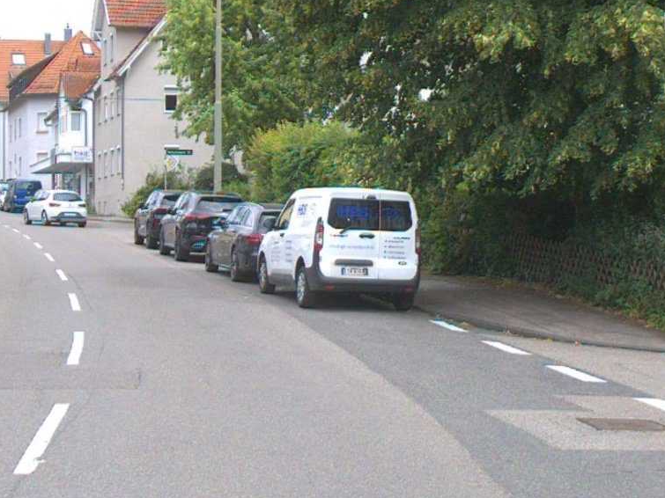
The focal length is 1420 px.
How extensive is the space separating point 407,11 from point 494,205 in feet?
17.5

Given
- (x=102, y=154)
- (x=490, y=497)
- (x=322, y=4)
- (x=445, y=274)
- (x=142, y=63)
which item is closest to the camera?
(x=490, y=497)

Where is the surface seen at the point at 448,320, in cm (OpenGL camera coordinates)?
(171, -100, -2109)

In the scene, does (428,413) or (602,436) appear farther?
(428,413)

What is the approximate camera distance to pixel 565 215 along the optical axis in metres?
25.3

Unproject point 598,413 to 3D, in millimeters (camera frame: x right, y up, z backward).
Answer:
(2105, -1236, -11462)

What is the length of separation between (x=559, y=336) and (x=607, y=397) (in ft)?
22.6

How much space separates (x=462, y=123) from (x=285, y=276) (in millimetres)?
3896

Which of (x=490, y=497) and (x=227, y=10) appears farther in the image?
(x=227, y=10)

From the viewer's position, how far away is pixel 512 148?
21035 mm

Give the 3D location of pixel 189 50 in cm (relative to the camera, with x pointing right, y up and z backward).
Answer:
(-560, 742, -5531)

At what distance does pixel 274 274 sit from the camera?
78.7ft

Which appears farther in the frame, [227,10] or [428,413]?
[227,10]

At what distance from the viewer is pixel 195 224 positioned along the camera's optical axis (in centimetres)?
3275

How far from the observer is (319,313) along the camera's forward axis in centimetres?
2116

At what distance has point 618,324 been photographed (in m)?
20.4

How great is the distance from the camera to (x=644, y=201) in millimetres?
25357

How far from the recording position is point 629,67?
67.7 ft

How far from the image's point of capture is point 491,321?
68.0 feet

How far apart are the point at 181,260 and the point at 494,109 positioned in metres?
13.5

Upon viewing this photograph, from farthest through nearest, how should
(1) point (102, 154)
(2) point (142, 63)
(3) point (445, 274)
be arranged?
1. (1) point (102, 154)
2. (2) point (142, 63)
3. (3) point (445, 274)

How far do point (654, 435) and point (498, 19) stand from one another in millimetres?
11305

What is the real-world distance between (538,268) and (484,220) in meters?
2.41
